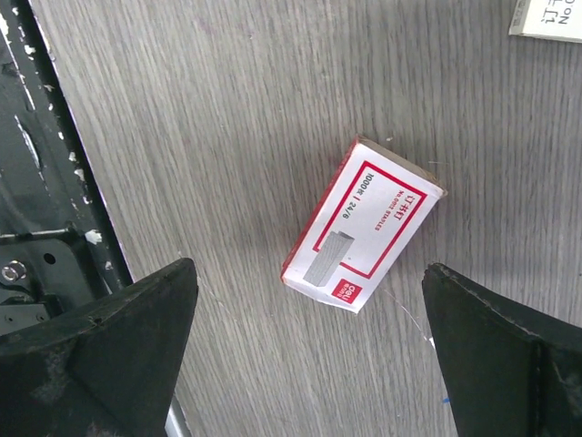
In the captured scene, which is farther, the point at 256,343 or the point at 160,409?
the point at 256,343

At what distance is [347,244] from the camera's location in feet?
0.510

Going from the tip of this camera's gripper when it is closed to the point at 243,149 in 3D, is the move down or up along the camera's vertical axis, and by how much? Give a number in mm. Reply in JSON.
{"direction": "up", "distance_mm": 49}

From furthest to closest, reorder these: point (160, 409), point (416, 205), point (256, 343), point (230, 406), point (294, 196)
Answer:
1. point (230, 406)
2. point (256, 343)
3. point (294, 196)
4. point (416, 205)
5. point (160, 409)

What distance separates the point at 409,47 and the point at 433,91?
0.059 ft

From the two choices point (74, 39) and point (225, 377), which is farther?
point (225, 377)

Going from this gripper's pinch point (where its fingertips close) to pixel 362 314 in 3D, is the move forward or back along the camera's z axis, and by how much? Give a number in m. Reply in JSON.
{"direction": "forward", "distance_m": 0.038}

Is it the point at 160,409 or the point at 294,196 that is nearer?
the point at 160,409

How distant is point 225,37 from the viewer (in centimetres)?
15.1

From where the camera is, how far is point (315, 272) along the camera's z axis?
0.163 m

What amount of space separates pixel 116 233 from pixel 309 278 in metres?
0.099

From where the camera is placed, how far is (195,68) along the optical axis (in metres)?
0.158

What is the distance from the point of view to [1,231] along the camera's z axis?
0.669 feet

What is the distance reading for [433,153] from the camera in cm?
15.2

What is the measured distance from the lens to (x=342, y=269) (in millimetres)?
160

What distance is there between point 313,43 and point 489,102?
6.9 centimetres

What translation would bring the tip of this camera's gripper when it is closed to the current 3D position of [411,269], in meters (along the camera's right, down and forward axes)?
(0.047, 0.003, 0.024)

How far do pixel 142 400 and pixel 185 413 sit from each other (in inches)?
6.04

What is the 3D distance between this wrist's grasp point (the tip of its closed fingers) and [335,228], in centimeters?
2.0

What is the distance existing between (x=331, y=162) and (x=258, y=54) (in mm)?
50

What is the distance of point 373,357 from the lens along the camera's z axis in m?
0.196

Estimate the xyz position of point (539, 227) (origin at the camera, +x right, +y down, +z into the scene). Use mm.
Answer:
(102, 4, 154)

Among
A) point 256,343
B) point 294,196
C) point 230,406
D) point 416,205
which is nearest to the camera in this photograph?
point 416,205

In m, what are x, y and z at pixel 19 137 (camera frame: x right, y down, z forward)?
(-0.122, -0.036, 0.184)

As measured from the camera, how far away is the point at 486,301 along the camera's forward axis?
3.88 inches

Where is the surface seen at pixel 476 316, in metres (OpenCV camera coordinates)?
(0.048, 0.025, 0.097)

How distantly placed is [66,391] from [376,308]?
0.452 ft
